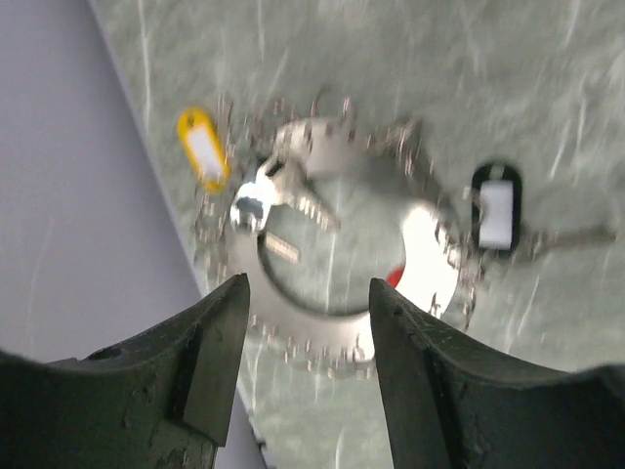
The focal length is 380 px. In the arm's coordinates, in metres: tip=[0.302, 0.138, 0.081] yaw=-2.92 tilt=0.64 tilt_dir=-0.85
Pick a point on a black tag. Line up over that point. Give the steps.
Black tag: pixel (495, 183)
Going straight down, the gripper lands at: (359, 232)
Gap right in the image ≈ 0.065 m
Gap up in the image ≈ 0.031 m
Image right, in the arm's axes = (cos(yaw), sin(yaw)) = (cos(-2.92), sin(-2.92)) = (-0.976, -0.220)
Image up, in the arm's axes = (-sin(yaw), cos(yaw)) = (0.220, -0.976)
Move = gap right · image right + gap up · image up = 0.065 · (-0.976, -0.220) + 0.031 · (0.220, -0.976) = (-0.057, -0.045) m
New position = tip + move = (0.302, 0.138) + (-0.057, -0.045) = (0.245, 0.093) m
Distance to move = √((-0.057)² + (-0.045)²) = 0.073 m
Lined up before moving (within 0.02 m)? 0.073 ≥ 0.02, so no
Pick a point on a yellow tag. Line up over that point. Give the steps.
Yellow tag: pixel (198, 136)
Going straight down, the gripper lands at: (359, 232)
Gap right in the image ≈ -0.094 m
Gap up in the image ≈ 0.051 m
Image right, in the arm's axes = (cos(yaw), sin(yaw)) = (cos(-2.92), sin(-2.92)) = (-0.976, -0.220)
Image up, in the arm's axes = (-sin(yaw), cos(yaw)) = (0.220, -0.976)
Move = gap right · image right + gap up · image up = -0.094 · (-0.976, -0.220) + 0.051 · (0.220, -0.976) = (0.103, -0.029) m
New position = tip + move = (0.302, 0.138) + (0.103, -0.029) = (0.405, 0.109) m
Distance to move = √(0.103² + (-0.029)²) = 0.107 m
Lined up before moving (within 0.02 m)? 0.107 ≥ 0.02, so no
